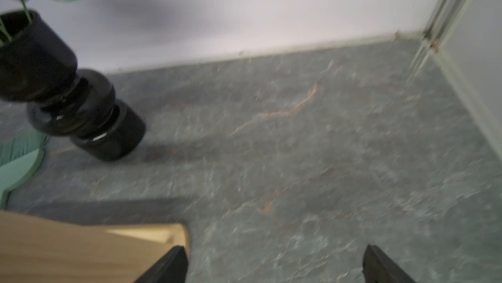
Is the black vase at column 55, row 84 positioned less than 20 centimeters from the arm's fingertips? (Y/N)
N
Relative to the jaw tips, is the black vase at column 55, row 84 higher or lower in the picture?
higher
